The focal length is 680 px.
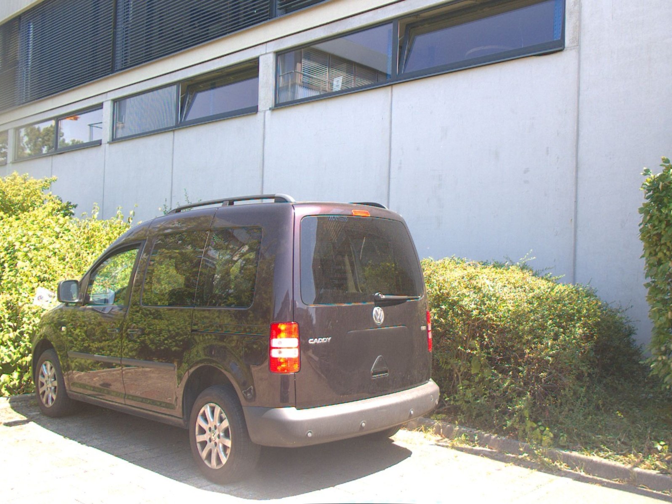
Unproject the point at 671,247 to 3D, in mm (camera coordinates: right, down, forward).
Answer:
(2493, -35, 4970)

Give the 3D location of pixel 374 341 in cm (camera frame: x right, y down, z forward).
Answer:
(26, 57, 455)

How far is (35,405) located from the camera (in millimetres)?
6876

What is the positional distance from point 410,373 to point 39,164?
1642cm

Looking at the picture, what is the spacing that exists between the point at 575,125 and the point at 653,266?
3260 mm

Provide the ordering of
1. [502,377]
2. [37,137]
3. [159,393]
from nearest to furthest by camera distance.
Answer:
[159,393] < [502,377] < [37,137]

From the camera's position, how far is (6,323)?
735 centimetres

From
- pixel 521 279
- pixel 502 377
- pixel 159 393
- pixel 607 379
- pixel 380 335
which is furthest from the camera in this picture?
pixel 521 279

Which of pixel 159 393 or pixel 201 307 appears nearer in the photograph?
pixel 201 307

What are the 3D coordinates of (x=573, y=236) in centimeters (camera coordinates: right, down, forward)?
(278, -17, 785)

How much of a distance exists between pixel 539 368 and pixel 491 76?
4.42m

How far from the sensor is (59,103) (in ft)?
58.1

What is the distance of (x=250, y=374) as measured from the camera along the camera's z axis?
4.31 metres

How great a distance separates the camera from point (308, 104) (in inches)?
435

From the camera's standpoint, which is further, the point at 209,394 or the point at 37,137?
the point at 37,137

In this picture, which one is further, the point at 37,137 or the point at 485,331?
the point at 37,137

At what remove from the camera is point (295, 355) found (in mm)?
4265

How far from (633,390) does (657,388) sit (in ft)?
0.75

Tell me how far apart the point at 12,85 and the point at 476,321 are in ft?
61.5

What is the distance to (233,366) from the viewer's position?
14.3ft

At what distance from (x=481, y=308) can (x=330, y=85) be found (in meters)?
6.79

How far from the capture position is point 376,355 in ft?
15.6

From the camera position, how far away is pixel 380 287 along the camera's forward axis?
4.59 metres
